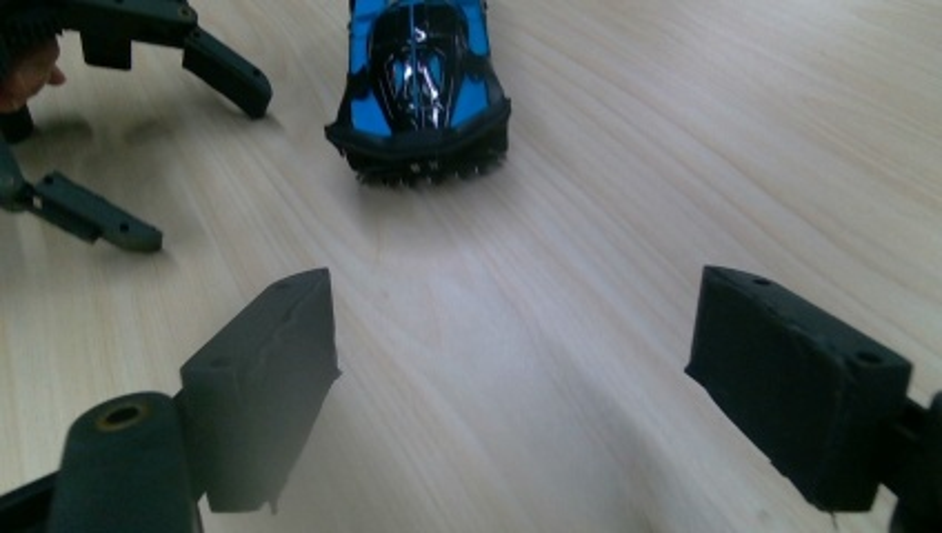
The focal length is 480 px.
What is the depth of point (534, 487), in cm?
13.4
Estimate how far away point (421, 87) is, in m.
0.187
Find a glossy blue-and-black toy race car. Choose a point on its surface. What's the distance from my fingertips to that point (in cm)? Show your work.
Where the fingertips would meet: at (508, 294), depth ≈ 11.2 cm
Glossy blue-and-black toy race car: at (423, 116), depth ≈ 18.0 cm
Forward = object depth − fingertip depth = 18.0 − 11.2 = 6.8 cm
Right of the fingertips ≈ -2.6 cm
Down from the fingertips ≈ -6.2 cm
Straight-line distance = √(forward² + right² + down²) = √(6.8² + (-2.6)² + (-6.2)²) = 9.6 cm
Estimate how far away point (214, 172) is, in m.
0.219
